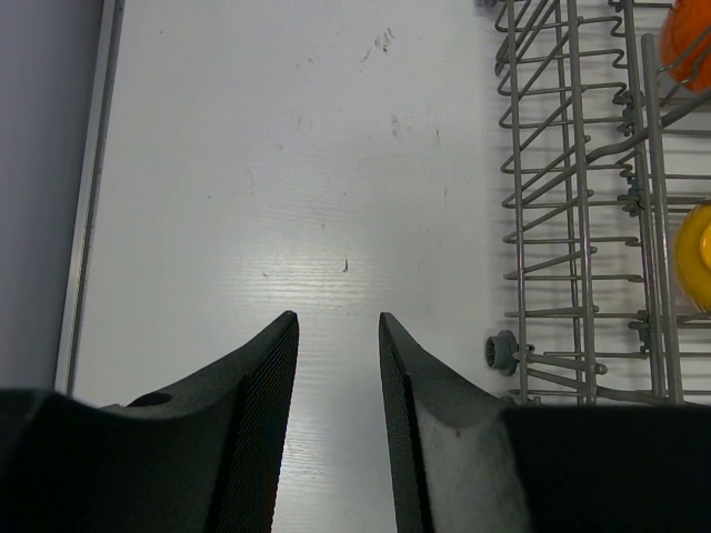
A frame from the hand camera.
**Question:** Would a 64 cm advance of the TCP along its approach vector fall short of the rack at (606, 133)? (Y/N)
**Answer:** N

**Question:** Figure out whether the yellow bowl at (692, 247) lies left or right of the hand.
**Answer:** Right for the yellow bowl at (692, 247).

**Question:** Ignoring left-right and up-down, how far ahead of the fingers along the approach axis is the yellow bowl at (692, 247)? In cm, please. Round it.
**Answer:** It's 13 cm.

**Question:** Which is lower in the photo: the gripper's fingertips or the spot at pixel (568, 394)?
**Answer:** The spot at pixel (568, 394) is lower in the photo.

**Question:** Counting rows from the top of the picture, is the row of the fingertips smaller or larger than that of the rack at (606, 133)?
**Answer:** The row number is larger for the fingertips.

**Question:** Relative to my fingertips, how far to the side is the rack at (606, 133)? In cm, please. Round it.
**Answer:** Close to 23 cm to the right.

